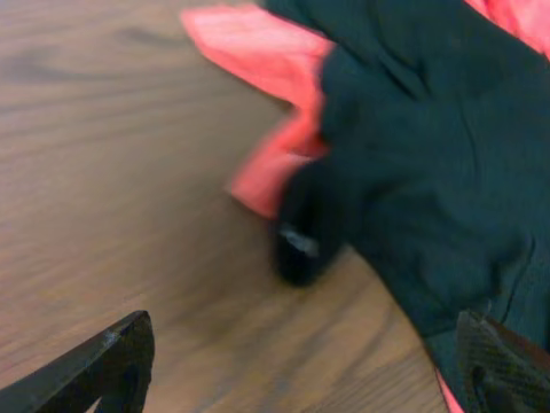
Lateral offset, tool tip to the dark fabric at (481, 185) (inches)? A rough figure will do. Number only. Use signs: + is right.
4
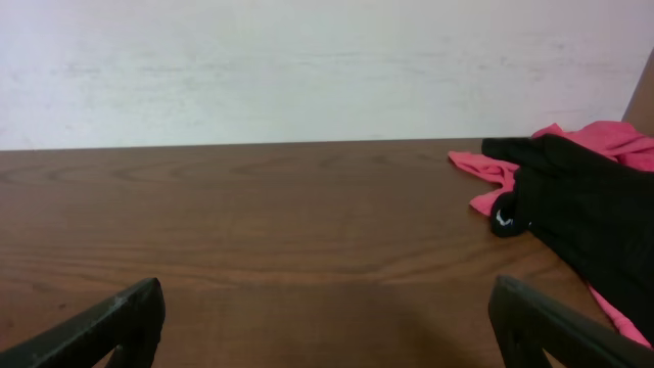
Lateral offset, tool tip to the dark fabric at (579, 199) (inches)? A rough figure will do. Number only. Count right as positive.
11
